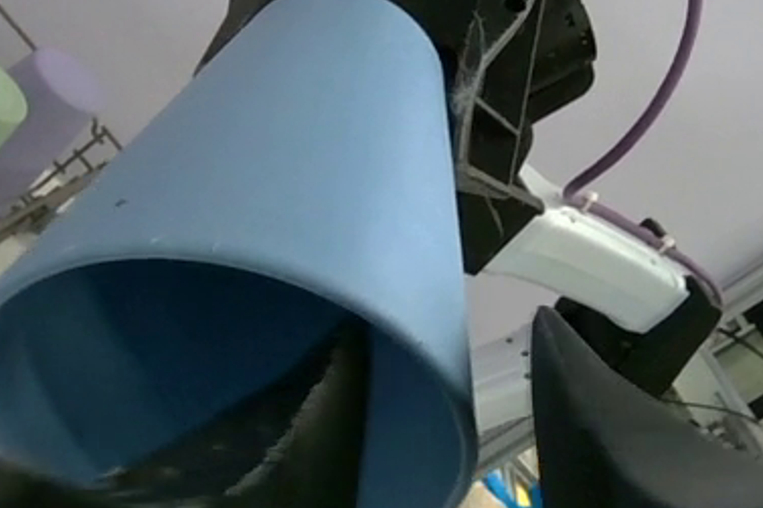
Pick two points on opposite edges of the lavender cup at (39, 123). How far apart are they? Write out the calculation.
Real span: about 13.8 cm
Opposite edges: (1, 215), (68, 54)
Span in pixels = sqrt((68 - 1)^2 + (215 - 54)^2) = 174 px
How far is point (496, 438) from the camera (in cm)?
87.5
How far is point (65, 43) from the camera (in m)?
0.788
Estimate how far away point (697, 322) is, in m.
0.558
